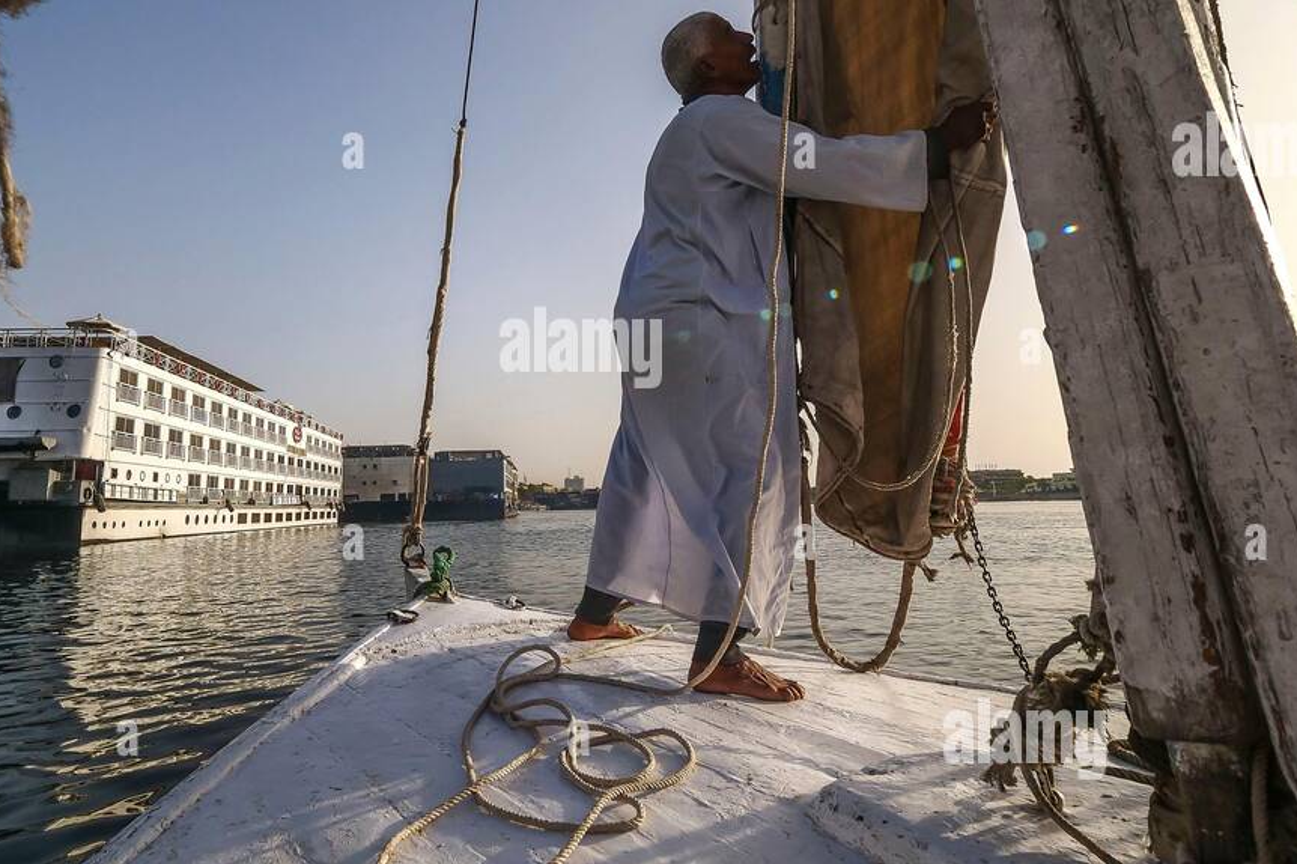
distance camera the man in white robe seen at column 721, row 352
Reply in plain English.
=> I'd say 2.68 meters.
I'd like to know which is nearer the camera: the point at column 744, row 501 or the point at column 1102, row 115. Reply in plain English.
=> Looks like the point at column 1102, row 115.
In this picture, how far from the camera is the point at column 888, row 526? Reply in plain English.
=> Its depth is about 2.62 meters.
